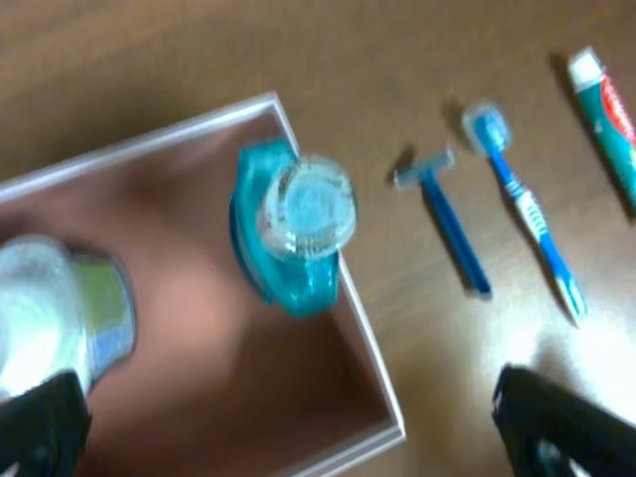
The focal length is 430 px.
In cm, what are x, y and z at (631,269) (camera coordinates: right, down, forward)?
(25.3, 2.5, 35.6)

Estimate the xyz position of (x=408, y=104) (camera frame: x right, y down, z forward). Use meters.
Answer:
(0.070, -0.105, 0.339)

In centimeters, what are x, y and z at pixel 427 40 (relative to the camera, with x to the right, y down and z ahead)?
(8.7, -15.8, 34.6)

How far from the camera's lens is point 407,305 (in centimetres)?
32.6

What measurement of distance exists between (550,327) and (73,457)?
1.135ft

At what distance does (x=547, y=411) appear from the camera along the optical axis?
0.079 m

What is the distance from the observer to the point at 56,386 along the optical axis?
0.081 metres

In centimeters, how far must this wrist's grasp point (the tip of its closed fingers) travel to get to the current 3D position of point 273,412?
22.8

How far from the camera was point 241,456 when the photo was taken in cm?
27.7

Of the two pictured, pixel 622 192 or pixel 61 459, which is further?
pixel 622 192

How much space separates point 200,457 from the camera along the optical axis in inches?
11.55

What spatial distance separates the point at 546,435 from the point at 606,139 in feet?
1.159

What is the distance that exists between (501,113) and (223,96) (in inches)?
8.64

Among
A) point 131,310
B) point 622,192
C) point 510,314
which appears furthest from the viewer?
point 622,192

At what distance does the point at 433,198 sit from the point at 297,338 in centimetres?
14.7

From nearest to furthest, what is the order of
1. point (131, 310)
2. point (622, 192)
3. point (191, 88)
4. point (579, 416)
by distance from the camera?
point (579, 416)
point (131, 310)
point (191, 88)
point (622, 192)

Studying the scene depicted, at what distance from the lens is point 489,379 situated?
331 mm

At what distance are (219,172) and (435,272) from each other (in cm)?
17.7

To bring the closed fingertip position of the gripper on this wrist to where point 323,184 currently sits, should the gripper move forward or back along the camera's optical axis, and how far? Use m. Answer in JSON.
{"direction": "forward", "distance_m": 0.030}

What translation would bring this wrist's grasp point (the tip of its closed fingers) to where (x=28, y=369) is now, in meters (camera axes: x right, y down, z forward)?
(-0.116, 0.021, 0.079)

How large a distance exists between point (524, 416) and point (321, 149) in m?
0.262

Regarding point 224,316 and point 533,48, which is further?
point 533,48

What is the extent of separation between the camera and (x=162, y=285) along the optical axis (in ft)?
0.981

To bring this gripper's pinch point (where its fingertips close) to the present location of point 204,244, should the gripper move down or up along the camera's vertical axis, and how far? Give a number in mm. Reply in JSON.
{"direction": "up", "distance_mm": 30}

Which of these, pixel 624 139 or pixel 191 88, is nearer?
pixel 191 88

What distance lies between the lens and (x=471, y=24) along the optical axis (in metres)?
0.352

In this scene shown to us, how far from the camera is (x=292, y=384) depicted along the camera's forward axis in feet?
1.010
